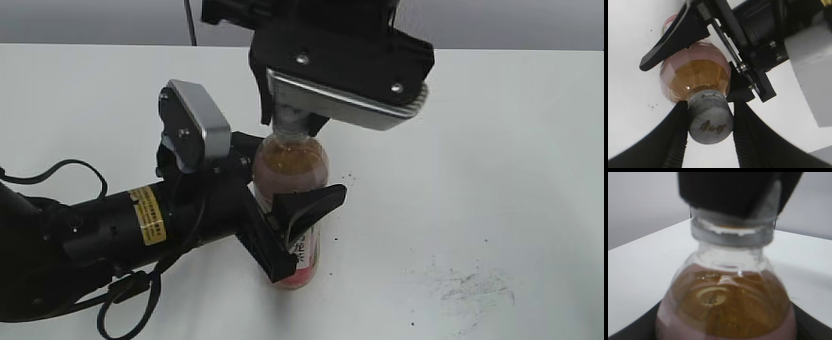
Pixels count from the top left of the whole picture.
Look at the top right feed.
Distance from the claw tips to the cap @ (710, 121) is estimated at 0.013 meters.
